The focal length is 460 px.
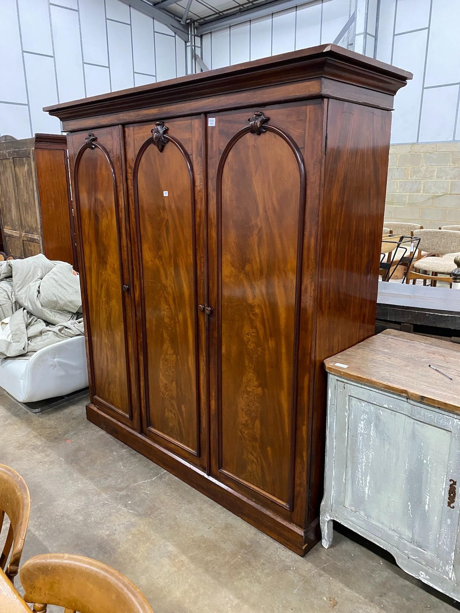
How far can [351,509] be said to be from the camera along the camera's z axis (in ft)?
6.10

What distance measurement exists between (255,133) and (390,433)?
1236 mm

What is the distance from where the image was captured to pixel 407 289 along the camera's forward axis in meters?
2.58

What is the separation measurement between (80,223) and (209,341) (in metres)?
1.25

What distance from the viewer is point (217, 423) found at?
7.25 feet

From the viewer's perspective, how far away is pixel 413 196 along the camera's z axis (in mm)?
6875

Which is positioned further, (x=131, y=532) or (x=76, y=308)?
(x=76, y=308)

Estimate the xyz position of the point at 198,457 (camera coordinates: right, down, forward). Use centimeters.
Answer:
(-16, 78, 237)

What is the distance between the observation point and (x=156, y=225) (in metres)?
2.29

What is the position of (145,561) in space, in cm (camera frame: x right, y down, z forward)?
(-36, 109, 196)

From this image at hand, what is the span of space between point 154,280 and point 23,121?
207 inches

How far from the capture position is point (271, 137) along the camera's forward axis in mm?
1712

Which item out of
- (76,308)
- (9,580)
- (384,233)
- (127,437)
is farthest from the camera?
(384,233)

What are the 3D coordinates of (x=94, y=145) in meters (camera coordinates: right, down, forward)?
(-0.75, -0.89, 2.52)

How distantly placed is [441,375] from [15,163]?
5399 mm

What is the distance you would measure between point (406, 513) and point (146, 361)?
1502 millimetres

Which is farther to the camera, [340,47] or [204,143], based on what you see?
[204,143]

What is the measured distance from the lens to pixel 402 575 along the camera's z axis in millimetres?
1871

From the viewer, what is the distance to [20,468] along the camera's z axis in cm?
261

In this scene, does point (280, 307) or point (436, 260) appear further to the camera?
point (436, 260)

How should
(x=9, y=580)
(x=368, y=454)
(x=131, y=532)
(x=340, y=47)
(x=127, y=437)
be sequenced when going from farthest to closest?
1. (x=127, y=437)
2. (x=131, y=532)
3. (x=368, y=454)
4. (x=340, y=47)
5. (x=9, y=580)

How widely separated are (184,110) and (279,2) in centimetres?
646

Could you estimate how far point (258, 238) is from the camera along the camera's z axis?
6.07 ft
